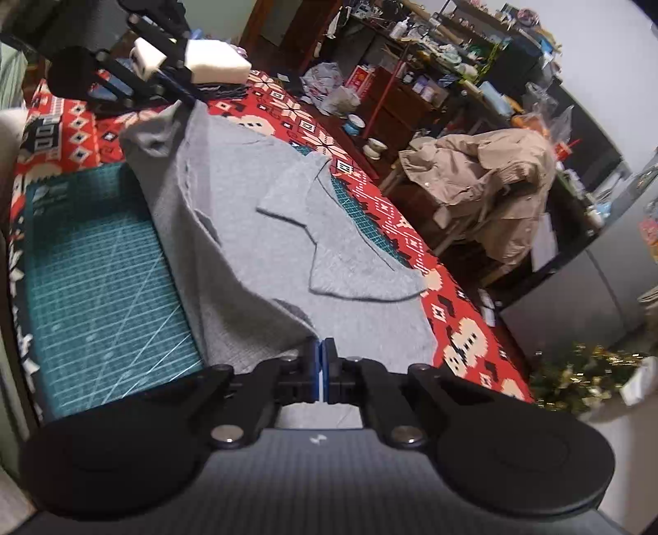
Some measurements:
Pixel [288, 72] is how far from the beige jacket located at [485, 185]? I need it in metres.
=> 1.906 m
The grey knit garment located at [255, 231] is how far from the short sleeve located at [313, 214]? I need it in metres.
=> 0.088 m
The green cutting mat located at [95, 264] is how far from the red patterned tablecloth located at [411, 231]? I need it in metres.
=> 0.465 m
Pixel [399, 290] is how far from pixel [158, 359]? I need it in metres.
=> 0.283 m
Pixel [310, 168] is how far from pixel [215, 478]? I need it in metres.
=> 0.445 m
